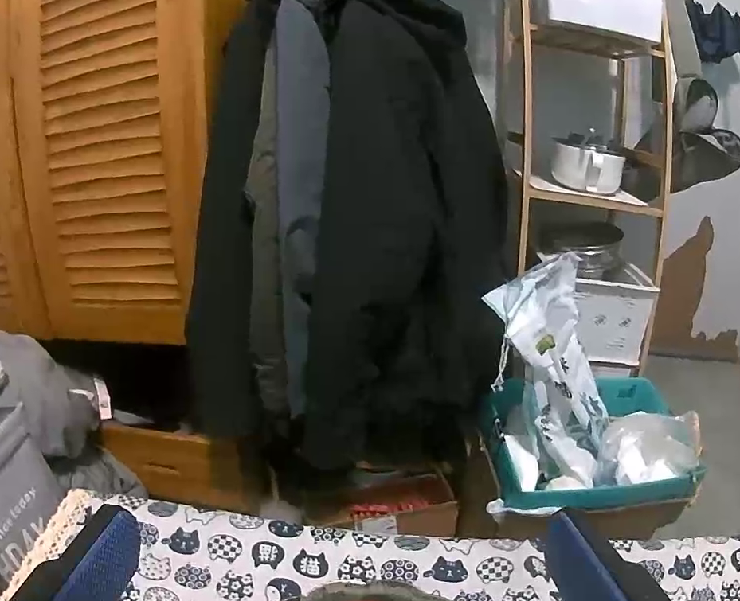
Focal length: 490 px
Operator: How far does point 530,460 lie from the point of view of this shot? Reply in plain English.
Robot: Estimated at 0.713 m.
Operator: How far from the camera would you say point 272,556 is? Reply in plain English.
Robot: It's 0.482 m away.
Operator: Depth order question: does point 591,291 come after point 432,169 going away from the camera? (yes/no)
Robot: yes
